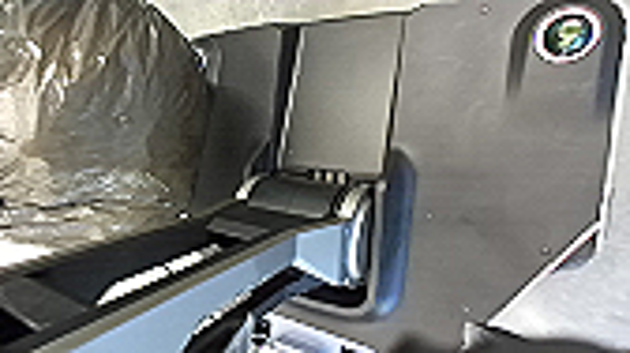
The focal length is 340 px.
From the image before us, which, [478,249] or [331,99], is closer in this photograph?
[478,249]

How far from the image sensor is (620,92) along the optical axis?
33.1 centimetres

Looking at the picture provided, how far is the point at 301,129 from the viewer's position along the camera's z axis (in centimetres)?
53.7

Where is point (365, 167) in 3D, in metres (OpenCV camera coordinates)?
(0.073, -0.013, 0.482)

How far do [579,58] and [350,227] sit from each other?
290mm

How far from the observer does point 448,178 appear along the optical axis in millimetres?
399

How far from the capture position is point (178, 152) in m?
0.502

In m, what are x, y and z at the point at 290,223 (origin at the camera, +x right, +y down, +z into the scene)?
(-0.025, 0.050, 0.361)

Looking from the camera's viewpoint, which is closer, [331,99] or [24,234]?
[24,234]

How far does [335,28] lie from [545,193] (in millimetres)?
372

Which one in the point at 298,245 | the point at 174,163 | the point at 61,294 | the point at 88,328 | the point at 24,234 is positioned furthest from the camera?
the point at 174,163

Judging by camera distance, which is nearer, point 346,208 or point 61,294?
point 61,294

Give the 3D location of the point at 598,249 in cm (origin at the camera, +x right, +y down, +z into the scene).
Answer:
(29.1, 7.5, 34.7)

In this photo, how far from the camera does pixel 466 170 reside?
39.3 centimetres

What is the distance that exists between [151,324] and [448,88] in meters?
0.381

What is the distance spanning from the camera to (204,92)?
1.814ft

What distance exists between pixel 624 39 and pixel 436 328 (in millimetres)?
354

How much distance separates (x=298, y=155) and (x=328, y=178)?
0.064 meters

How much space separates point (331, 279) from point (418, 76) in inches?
10.41

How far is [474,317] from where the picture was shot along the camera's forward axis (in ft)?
1.243

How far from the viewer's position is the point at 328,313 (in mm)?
442

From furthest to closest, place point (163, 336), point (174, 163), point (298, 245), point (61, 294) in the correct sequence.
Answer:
point (174, 163) > point (298, 245) > point (61, 294) > point (163, 336)

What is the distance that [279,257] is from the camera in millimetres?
270
